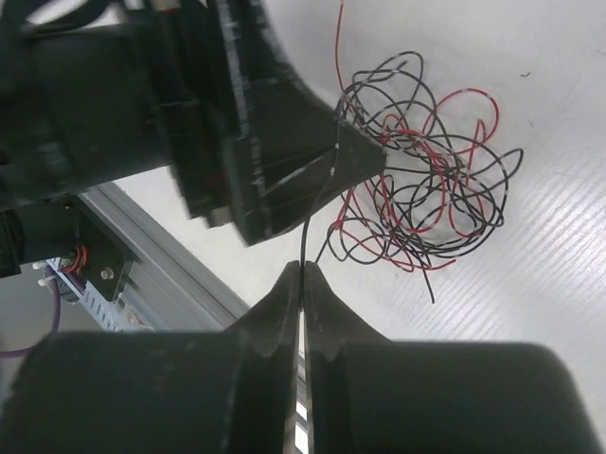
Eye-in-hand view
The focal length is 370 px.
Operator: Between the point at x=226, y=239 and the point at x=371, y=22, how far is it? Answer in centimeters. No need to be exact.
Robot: ~21 centimeters
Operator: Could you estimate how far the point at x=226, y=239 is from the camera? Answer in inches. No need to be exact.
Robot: ~13 inches
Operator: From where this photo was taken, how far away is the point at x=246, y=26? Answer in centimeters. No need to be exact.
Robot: ~12 centimeters
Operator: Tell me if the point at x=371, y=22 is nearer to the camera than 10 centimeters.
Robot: no
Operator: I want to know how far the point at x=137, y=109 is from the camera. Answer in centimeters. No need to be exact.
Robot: ~13 centimeters
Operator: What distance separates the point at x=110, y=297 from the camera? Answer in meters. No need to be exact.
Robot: ~0.41 meters
